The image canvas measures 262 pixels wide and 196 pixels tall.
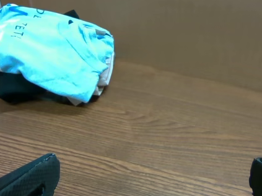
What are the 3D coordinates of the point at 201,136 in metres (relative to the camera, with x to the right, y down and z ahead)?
(0.132, 0.073, 0.368)

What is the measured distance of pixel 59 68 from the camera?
349 millimetres

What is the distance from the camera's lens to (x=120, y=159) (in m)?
0.306

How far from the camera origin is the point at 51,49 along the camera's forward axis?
36.3 cm

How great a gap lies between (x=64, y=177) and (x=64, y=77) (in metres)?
0.159

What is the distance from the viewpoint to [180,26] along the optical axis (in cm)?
53.0

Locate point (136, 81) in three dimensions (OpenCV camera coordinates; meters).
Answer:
(0.016, -0.041, 0.519)

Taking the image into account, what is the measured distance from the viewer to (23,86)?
1.145 ft

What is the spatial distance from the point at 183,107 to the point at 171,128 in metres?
0.087

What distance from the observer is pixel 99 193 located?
258mm

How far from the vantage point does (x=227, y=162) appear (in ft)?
1.052

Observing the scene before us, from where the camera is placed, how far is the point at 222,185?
0.925 ft

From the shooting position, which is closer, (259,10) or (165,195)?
(165,195)

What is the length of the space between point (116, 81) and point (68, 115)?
0.164 meters

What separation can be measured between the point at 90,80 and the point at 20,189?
0.986 feet

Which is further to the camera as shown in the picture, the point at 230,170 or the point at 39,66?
the point at 39,66

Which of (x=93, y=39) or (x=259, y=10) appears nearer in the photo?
(x=93, y=39)

